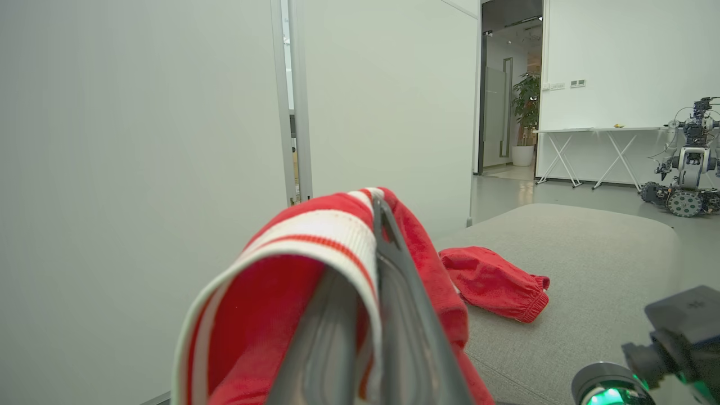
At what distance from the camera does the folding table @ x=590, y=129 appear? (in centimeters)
305.4 centimeters
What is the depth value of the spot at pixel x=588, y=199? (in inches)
109.2 inches
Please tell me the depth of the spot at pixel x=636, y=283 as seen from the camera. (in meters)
0.531 meters
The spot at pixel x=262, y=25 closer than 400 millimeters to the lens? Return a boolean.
False
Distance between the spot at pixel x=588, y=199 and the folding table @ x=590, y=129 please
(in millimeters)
878 millimeters
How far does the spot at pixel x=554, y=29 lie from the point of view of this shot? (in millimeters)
3125 millimeters
